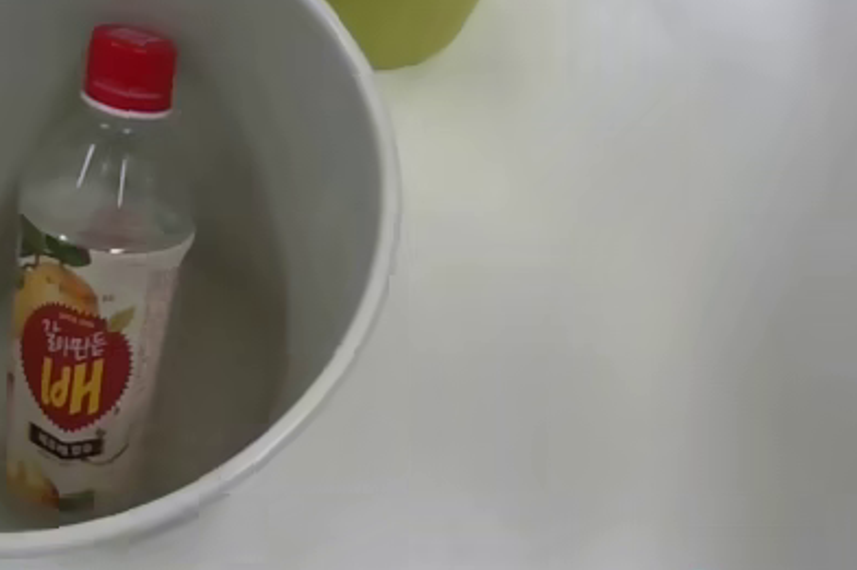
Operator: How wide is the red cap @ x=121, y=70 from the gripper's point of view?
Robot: 3.0 cm
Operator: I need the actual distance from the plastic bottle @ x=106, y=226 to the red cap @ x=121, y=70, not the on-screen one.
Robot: 5.7 cm
